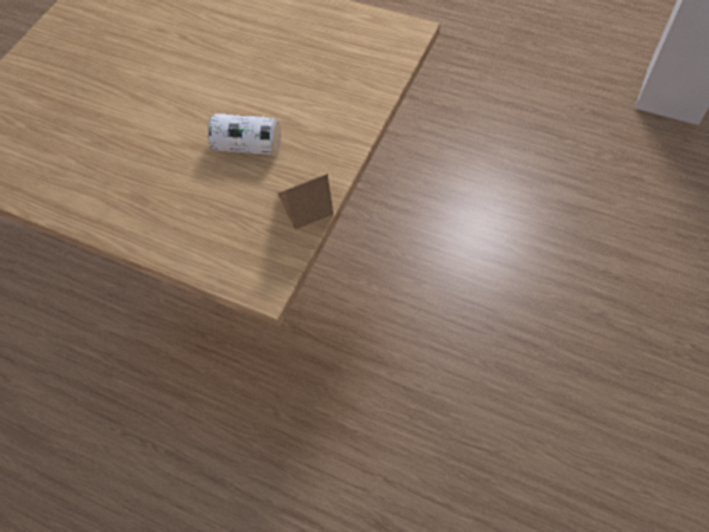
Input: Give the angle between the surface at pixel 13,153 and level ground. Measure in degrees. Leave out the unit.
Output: 0
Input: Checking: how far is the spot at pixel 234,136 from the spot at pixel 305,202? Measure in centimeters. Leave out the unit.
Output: 20.6
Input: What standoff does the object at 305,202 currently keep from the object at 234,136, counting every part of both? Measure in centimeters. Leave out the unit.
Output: 7.2
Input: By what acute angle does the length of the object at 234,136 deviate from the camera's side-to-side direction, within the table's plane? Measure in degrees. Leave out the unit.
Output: 8
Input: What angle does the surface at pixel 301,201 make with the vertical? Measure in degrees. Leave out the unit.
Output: 0
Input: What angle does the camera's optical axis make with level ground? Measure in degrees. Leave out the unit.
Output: 60
